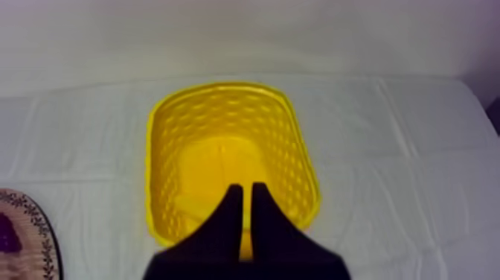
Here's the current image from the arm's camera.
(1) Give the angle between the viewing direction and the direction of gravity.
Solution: About 34°.
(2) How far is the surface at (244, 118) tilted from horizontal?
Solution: About 81°.
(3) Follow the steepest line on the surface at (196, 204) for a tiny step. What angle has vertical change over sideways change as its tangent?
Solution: About 36°.
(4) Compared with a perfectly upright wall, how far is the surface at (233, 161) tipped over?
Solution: About 89°.
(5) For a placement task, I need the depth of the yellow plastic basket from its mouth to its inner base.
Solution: About 11 cm.
